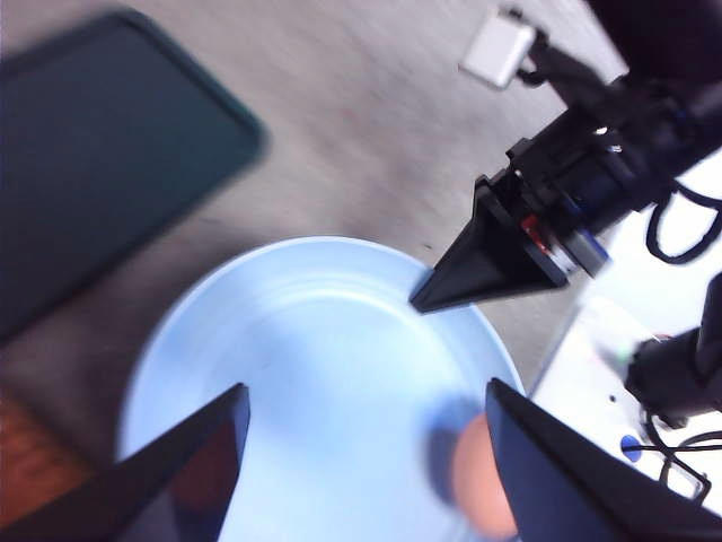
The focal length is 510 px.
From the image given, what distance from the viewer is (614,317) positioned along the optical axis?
449 millimetres

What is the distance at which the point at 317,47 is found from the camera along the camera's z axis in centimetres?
46.4

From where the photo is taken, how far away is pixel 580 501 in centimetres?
8.0

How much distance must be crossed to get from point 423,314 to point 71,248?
219 mm

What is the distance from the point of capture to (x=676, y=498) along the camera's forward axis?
0.075 m

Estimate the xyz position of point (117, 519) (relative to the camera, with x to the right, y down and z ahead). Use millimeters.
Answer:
(-35, 34, 70)

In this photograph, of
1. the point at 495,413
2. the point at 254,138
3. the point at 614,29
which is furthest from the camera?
the point at 254,138

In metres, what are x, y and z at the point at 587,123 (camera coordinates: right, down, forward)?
(0.096, -0.067, 0.234)

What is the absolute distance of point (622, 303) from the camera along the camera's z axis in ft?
1.508

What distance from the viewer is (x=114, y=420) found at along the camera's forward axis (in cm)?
29.1

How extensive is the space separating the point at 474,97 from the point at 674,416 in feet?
1.095

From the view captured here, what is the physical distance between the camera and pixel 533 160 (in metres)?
0.244

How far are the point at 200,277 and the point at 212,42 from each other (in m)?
0.208

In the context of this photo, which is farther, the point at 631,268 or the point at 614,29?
the point at 631,268

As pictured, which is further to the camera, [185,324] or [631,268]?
[631,268]

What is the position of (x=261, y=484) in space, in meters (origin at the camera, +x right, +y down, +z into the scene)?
(-0.053, 0.099, 0.238)

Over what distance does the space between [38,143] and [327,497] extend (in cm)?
28.9

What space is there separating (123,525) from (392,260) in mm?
213

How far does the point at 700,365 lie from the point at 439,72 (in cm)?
34.3

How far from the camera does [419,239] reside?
16.46 inches

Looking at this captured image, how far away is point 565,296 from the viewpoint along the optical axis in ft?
1.459

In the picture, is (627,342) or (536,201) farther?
(627,342)

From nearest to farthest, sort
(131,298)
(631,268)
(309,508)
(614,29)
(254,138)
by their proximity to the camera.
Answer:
(614,29), (309,508), (131,298), (254,138), (631,268)
